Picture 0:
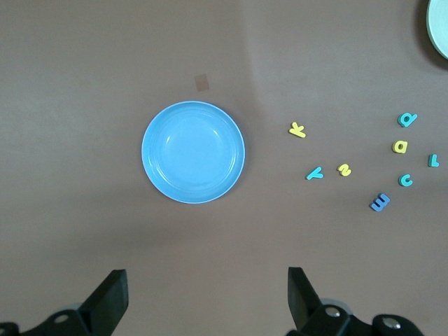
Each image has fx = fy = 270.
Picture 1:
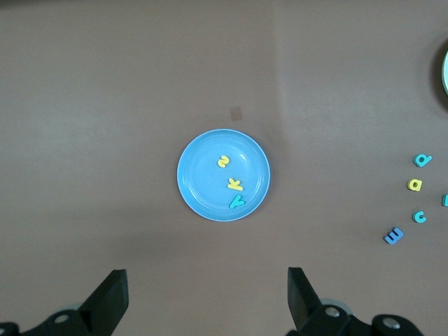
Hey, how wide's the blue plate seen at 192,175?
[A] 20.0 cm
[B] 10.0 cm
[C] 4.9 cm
[A] 20.0 cm
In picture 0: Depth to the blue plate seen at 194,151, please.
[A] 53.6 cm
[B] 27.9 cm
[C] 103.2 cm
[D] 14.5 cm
[A] 53.6 cm
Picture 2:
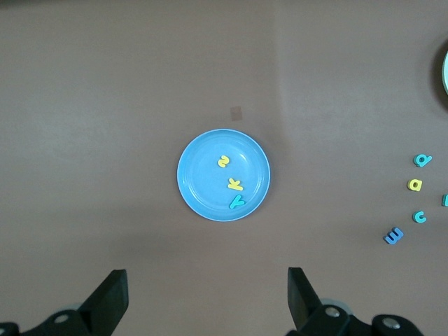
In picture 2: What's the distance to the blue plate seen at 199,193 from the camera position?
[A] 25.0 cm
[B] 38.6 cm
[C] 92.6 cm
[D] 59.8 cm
[D] 59.8 cm
